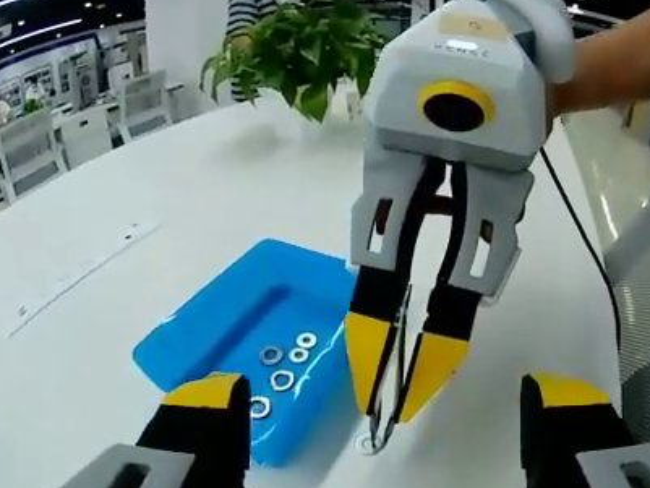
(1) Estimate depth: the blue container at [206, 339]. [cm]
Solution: Looks like 26.3 cm.
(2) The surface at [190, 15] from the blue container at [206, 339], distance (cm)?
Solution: It's about 325.3 cm.
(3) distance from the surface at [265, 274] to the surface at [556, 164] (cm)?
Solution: roughly 62.5 cm
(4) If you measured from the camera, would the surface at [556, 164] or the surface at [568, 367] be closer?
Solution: The closer one is the surface at [568, 367].
